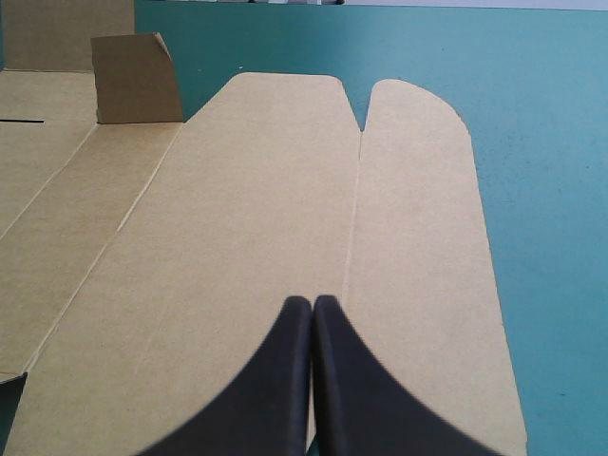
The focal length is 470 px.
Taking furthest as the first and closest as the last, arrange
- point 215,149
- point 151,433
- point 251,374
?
point 215,149 → point 151,433 → point 251,374

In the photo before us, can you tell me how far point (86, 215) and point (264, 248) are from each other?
153mm

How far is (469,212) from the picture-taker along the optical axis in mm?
375

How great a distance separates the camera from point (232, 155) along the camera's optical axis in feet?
1.44

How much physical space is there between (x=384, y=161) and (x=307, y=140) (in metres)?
0.08

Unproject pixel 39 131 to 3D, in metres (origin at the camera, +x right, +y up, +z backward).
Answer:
(-0.266, 0.075, -0.477)

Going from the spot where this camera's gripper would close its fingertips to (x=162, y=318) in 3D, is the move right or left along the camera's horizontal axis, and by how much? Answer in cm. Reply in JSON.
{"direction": "left", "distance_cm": 9.2}

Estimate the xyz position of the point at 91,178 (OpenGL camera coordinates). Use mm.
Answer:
(-187, 25, -419)

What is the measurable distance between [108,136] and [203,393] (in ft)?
0.98

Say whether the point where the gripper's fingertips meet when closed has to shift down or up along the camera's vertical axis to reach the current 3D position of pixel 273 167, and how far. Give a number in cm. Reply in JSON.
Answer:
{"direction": "up", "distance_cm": 6.7}

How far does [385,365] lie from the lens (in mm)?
278

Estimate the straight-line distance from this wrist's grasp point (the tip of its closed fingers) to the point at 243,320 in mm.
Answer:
188

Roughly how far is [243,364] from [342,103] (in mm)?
311

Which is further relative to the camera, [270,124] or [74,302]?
[270,124]

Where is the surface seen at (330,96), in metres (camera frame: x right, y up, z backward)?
(0.029, 0.119, -0.512)

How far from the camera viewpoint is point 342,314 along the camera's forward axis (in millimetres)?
104

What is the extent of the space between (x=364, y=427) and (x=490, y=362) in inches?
9.70

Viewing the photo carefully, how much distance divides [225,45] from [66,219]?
13.14 inches

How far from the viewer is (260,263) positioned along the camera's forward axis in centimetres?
33.8

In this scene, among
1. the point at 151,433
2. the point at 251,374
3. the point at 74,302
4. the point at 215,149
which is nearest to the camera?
the point at 251,374

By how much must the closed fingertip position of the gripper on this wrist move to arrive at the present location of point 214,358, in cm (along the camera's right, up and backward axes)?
(-5.5, -5.9, -16.0)

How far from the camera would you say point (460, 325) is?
29.9cm

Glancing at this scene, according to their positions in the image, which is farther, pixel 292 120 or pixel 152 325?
pixel 292 120

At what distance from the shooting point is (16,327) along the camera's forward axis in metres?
0.31

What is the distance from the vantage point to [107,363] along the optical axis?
0.928 ft

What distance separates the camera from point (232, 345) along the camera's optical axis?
0.947 feet

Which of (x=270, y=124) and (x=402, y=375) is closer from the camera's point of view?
(x=402, y=375)
